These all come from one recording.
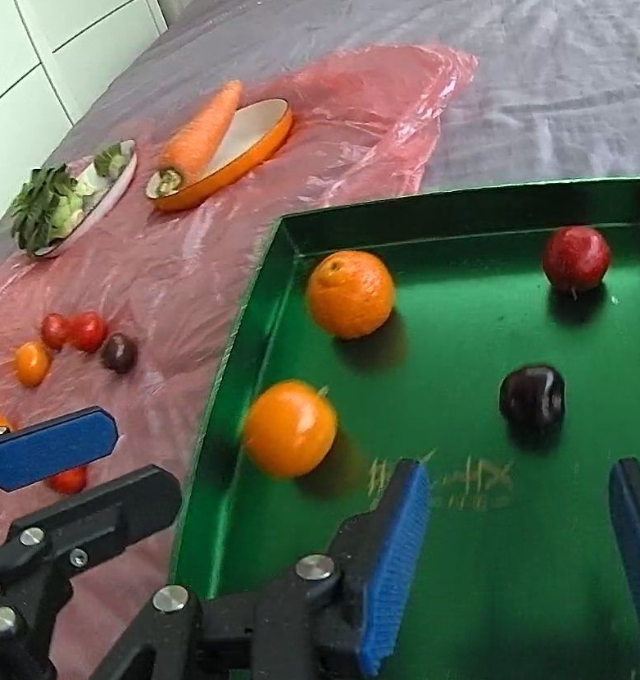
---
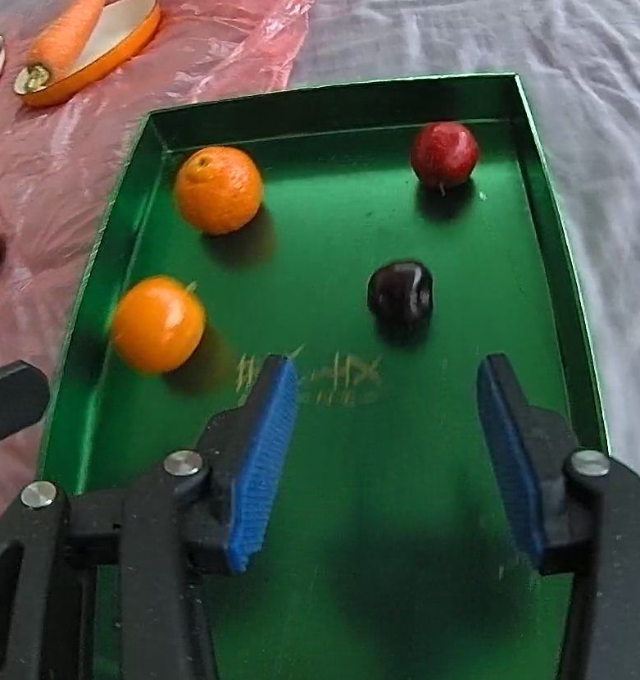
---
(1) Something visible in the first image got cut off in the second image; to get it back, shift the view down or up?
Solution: up
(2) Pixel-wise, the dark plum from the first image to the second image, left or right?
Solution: left
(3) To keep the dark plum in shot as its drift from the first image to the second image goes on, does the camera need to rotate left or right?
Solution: left
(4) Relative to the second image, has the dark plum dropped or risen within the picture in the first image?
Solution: dropped
